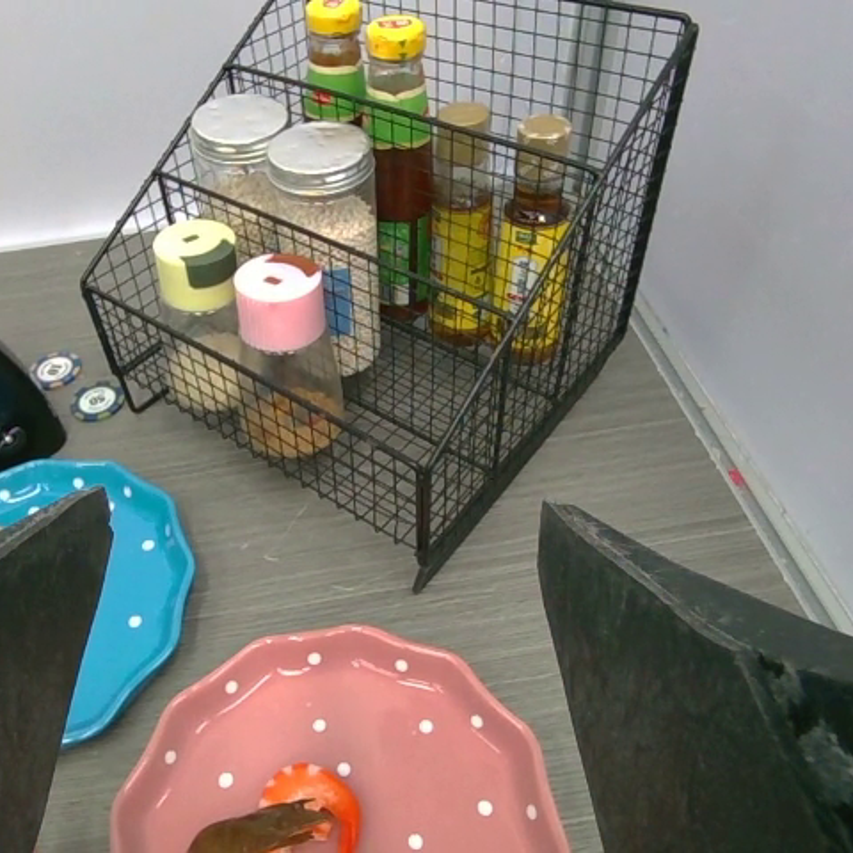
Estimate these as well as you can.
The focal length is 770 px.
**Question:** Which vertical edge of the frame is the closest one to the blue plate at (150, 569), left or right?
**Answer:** left

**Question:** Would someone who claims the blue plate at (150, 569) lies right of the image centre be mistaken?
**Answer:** yes

